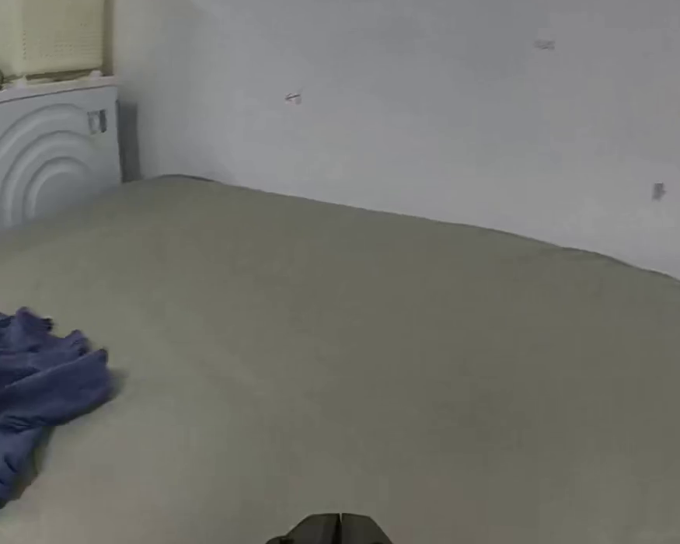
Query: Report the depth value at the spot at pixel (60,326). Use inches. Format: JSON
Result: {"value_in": 19.1}
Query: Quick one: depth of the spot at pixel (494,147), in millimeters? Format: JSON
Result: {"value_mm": 1013}
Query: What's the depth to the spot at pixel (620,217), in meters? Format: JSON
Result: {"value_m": 0.934}
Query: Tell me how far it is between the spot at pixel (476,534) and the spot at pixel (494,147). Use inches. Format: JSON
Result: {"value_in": 36.8}
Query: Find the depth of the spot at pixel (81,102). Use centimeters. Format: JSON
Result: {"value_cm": 112.8}
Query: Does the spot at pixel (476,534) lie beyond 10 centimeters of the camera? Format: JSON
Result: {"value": true}
